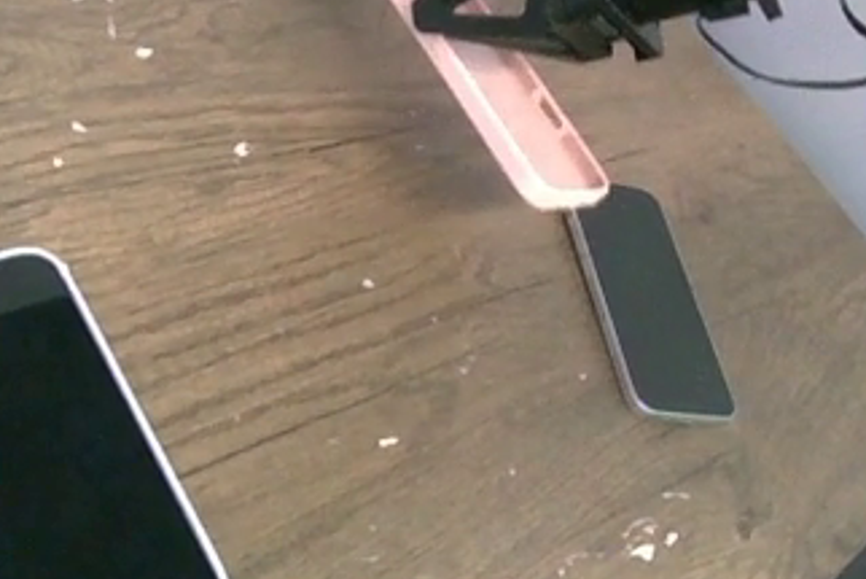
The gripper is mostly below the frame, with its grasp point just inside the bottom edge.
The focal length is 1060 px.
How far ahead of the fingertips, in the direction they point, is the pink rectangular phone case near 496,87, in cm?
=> Close to 42.3 centimeters.
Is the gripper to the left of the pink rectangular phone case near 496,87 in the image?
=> yes
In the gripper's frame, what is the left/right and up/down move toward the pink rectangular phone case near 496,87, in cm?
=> Go 5.7 centimeters to the right and 10.1 centimeters down.
